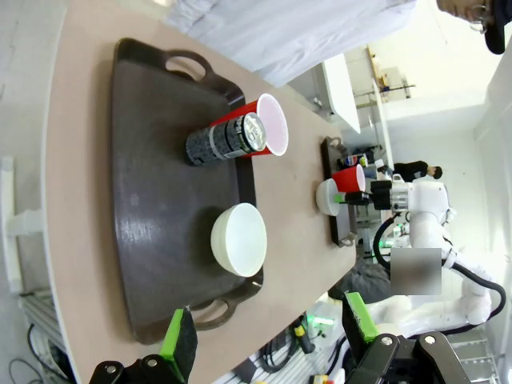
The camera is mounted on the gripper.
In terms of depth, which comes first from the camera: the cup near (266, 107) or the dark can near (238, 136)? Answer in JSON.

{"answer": "dark can"}

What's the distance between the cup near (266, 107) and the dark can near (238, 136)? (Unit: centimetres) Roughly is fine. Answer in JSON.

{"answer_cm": 18}

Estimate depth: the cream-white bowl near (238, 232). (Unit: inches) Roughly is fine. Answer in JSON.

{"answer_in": 17}

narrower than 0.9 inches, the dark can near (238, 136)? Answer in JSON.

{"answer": false}

